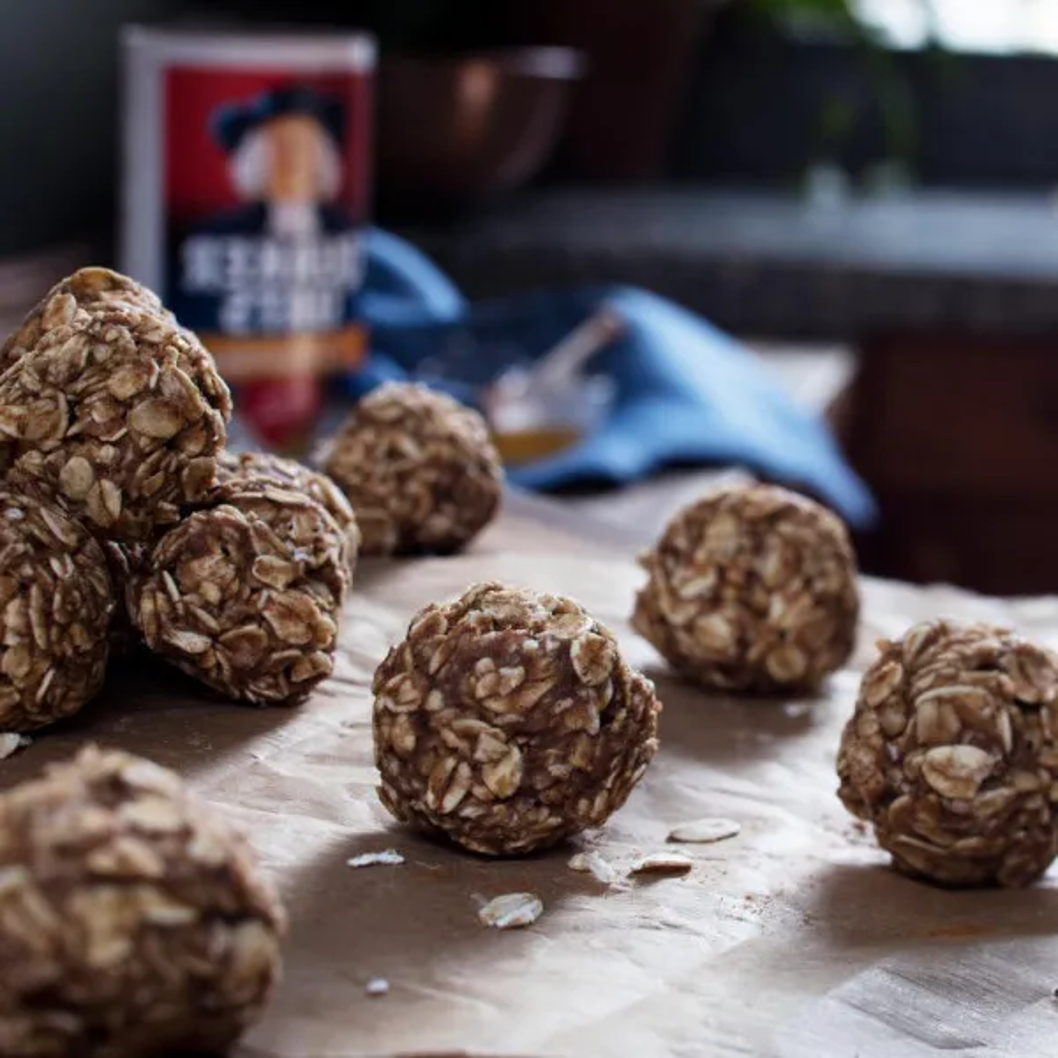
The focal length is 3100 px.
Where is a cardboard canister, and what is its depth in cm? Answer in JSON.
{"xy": [254, 207], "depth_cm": 120.3}
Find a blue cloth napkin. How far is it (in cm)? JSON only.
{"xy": [644, 367], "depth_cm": 138.2}
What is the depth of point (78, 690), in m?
0.865
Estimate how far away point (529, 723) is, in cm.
83.5
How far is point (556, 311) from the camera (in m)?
1.446
